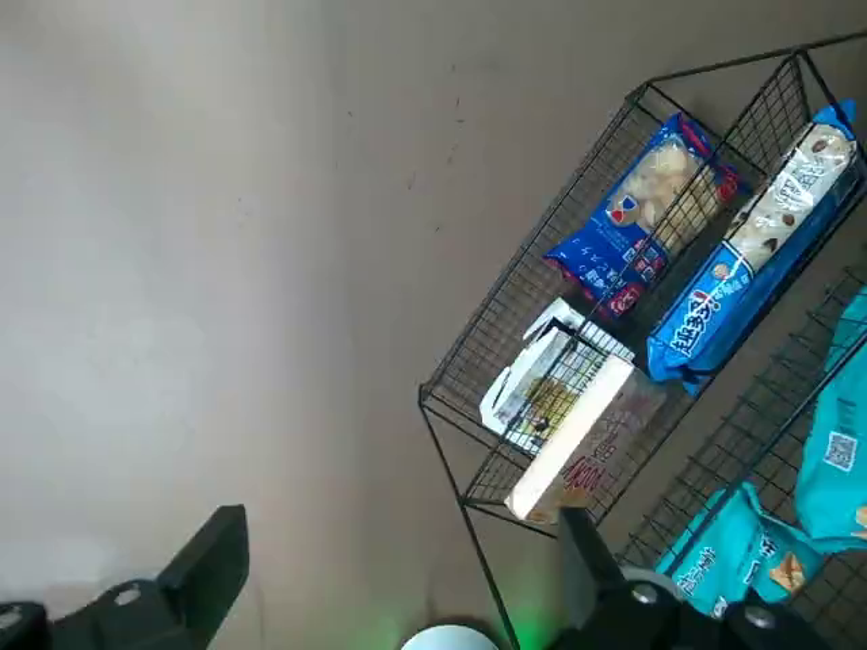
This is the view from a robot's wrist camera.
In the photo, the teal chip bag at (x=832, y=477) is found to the right of the gripper.
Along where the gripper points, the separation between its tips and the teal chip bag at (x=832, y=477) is 7.7 centimeters.
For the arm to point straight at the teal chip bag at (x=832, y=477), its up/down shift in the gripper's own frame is 2.2 centimeters down.
